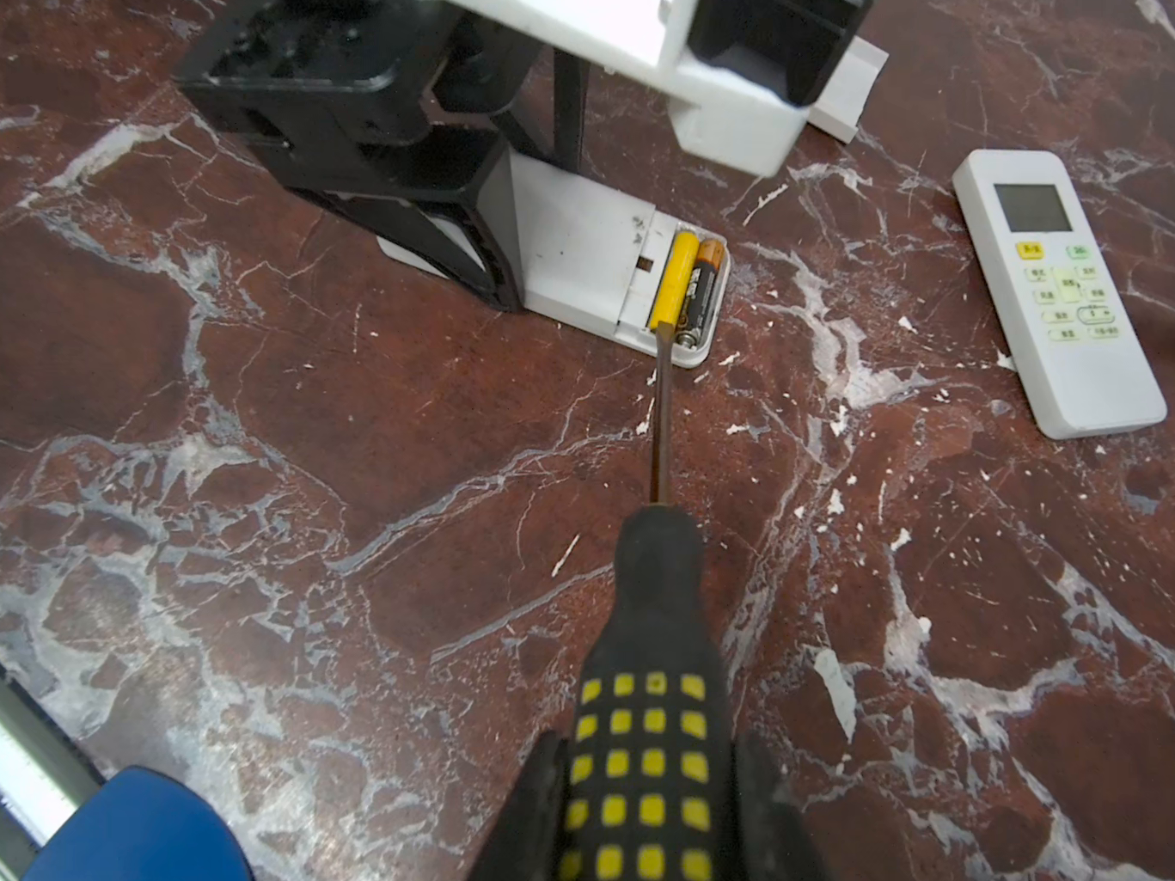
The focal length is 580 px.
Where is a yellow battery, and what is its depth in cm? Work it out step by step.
Pixel: (682, 257)
Edge pixels: (663, 323), (688, 231)
Apparent size = √((688 - 663)² + (323 - 231)²) = 95 px
Real size ≈ 3.7 cm
Distance from the camera = focal length · real size / apparent size = 580 · 3.7 / 95 = 22.6 cm
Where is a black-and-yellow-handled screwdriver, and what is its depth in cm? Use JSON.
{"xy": [648, 841], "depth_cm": 6.3}
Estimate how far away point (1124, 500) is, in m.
0.248
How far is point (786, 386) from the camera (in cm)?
23.4
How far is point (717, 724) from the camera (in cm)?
7.4
